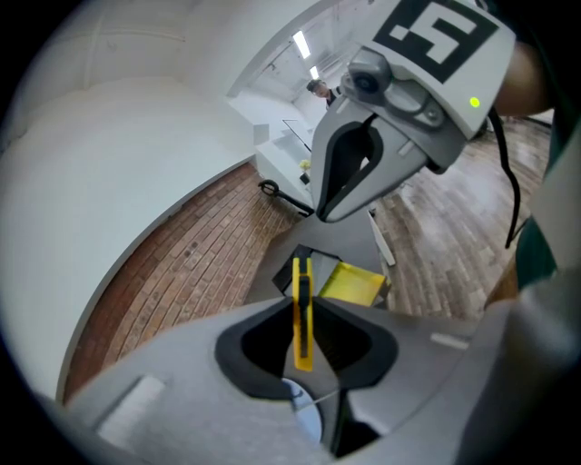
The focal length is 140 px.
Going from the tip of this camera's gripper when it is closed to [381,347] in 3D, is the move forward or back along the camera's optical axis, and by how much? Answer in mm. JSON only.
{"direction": "back", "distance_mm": 72}

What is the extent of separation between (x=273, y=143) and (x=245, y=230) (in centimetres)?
125.4

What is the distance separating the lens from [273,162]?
54.73 inches

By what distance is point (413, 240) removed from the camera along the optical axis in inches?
38.48

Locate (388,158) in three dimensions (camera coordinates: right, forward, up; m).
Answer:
(0.069, 0.084, 0.054)

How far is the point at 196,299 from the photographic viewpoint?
2.023 feet

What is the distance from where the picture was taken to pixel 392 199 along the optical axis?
1.453m

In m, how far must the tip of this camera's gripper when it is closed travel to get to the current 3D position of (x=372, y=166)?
0.117

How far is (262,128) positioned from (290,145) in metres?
0.939

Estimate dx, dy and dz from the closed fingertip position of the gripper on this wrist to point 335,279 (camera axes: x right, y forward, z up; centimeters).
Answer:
(12.6, 32.7, -10.8)

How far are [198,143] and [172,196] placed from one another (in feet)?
1.861

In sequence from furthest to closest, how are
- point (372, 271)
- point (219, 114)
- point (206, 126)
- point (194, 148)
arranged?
point (219, 114), point (206, 126), point (194, 148), point (372, 271)

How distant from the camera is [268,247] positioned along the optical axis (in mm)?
1114

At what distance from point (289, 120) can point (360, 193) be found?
9.720ft

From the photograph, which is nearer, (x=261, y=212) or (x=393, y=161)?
(x=393, y=161)

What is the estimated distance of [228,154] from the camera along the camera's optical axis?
104.1 cm

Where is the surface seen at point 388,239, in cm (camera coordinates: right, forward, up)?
(90.6, 119.8, -8.1)

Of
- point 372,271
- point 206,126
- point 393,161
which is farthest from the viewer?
point 206,126

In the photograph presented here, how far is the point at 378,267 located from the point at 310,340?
1.142 feet

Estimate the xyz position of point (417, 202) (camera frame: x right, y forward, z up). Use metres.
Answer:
(1.281, 1.154, 0.306)

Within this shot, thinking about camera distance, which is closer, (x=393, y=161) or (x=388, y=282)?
(x=393, y=161)

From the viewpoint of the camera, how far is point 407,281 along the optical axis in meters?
0.826

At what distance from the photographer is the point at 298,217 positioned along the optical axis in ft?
5.250

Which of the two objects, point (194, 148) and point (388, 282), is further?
point (194, 148)

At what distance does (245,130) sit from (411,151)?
1.559 meters

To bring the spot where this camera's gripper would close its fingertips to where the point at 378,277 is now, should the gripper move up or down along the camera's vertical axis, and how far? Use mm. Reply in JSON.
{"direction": "down", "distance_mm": 62}

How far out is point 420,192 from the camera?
1171 mm
